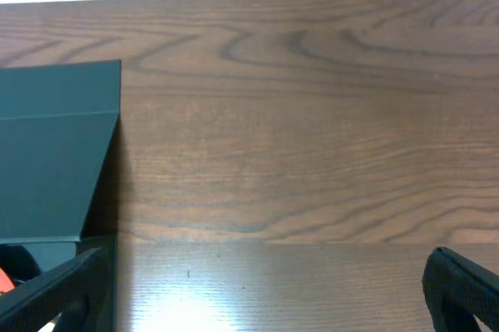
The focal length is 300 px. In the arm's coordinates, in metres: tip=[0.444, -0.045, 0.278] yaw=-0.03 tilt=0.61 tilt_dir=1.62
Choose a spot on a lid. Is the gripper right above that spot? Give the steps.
Lid: at (32, 156)
Going straight down, the gripper lands at: (264, 233)
Offset right in the image ≈ -0.293 m
Offset up in the image ≈ 0.094 m
Image right, in the arm's axes = (cos(yaw), sin(yaw)) = (cos(-0.03), sin(-0.03)) = (1.000, -0.030)
Image up, in the arm's axes = (-sin(yaw), cos(yaw)) = (0.030, 1.000)
Move = offset right × image right + offset up × image up = -0.293 × (1.000, -0.030) + 0.094 × (0.030, 1.000) = (-0.290, 0.103) m
Target = tip + move = (0.444, -0.045) + (-0.290, 0.103) = (0.154, 0.058) m
Length of the move = √((-0.290)² + 0.103²) = 0.308 m
Lined up (within 0.02 m)? 0.308 ≥ 0.02, so no
